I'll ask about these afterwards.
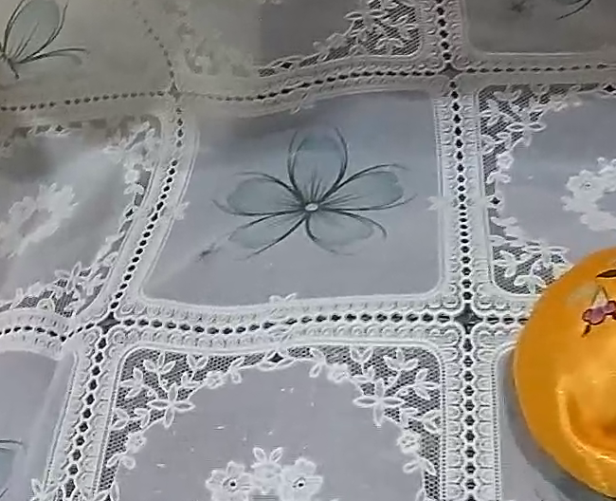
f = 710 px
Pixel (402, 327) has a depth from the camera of 23.3 centimeters.
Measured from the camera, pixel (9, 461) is 21.5 centimeters away.
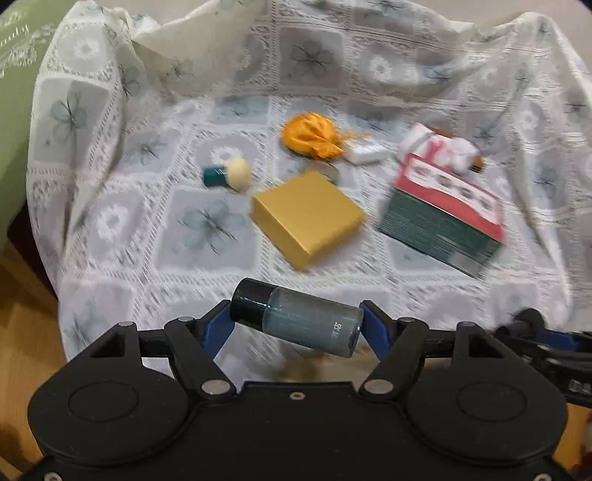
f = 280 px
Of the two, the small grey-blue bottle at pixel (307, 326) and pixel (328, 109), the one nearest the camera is the small grey-blue bottle at pixel (307, 326).
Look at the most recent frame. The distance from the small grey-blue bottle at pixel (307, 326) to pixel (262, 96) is 45.0 centimeters.
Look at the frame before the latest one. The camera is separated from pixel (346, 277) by 25.2 centimeters.
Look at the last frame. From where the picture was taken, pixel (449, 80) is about 40.2 centimeters away.
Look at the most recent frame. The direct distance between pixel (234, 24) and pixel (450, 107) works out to 42.0 centimeters.
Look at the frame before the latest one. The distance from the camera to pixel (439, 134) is 28.7 centimeters.
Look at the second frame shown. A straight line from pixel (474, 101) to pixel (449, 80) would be 6.6 centimeters long.
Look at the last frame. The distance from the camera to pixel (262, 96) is 45.1 centimeters.
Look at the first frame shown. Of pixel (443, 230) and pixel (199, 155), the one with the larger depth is pixel (199, 155).
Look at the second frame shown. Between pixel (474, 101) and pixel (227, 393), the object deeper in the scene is pixel (474, 101).
